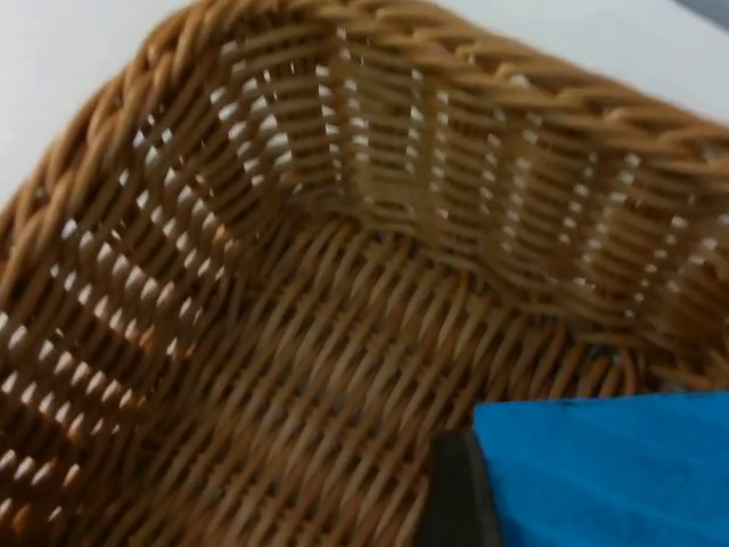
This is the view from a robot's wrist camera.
Input: Which is closest to the camera between the basket floor located at column 319, row 377 and the blue cube located at column 604, row 468?
Output: blue cube
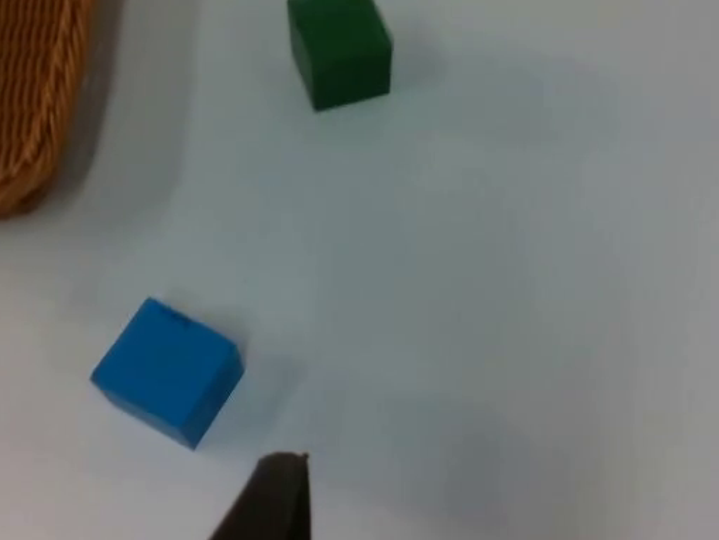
Input: Which is closest to the camera between the green cube located at column 339, row 43 and the blue cube located at column 167, row 369?
Output: blue cube
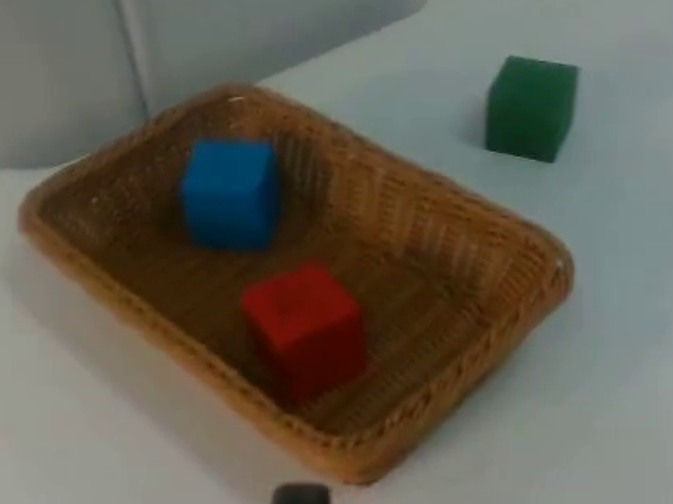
Input: Which is closest to the camera between point column 25, row 468 and the basket located at column 327, row 440?
Output: basket located at column 327, row 440
